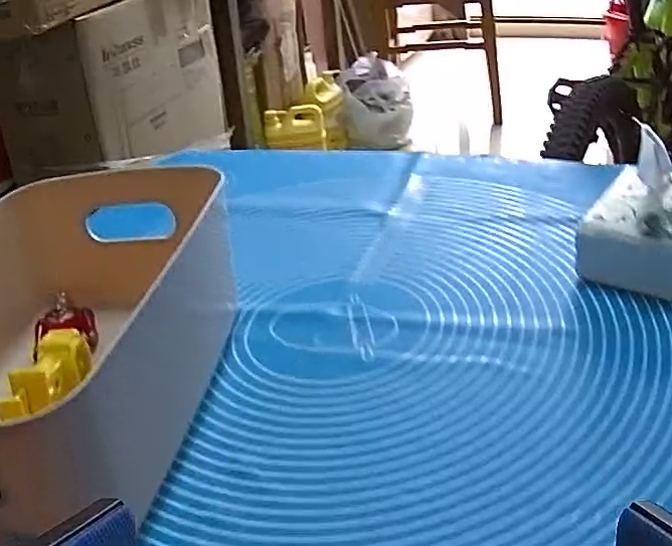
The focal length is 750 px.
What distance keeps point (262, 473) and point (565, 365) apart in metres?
0.21

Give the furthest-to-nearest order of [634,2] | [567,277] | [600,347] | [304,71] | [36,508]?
[304,71], [634,2], [567,277], [600,347], [36,508]

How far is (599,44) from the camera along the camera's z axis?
2.93 metres

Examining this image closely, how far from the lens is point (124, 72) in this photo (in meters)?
1.22

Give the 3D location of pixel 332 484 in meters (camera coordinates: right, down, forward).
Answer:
(-0.003, 0.122, 0.423)

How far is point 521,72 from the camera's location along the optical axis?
2.65m

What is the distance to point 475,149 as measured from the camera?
6.698 ft

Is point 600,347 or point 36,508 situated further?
point 600,347

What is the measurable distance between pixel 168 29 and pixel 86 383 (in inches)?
44.24

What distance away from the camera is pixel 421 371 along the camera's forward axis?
502mm

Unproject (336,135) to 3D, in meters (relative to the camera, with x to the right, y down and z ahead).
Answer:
(-0.001, -0.370, 1.999)

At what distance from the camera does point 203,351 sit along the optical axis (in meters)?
0.49

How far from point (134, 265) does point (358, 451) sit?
26.4 cm

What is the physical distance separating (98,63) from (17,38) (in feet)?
0.49

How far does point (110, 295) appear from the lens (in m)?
0.61

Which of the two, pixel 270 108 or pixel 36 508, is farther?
pixel 270 108

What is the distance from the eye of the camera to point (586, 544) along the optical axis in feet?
1.17

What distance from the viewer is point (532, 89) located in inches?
97.11

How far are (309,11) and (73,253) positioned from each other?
161.4 centimetres

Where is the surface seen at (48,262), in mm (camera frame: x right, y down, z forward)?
(-243, -12, 606)

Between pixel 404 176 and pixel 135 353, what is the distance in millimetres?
466

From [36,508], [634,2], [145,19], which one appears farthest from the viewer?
[145,19]

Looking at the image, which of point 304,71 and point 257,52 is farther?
point 304,71
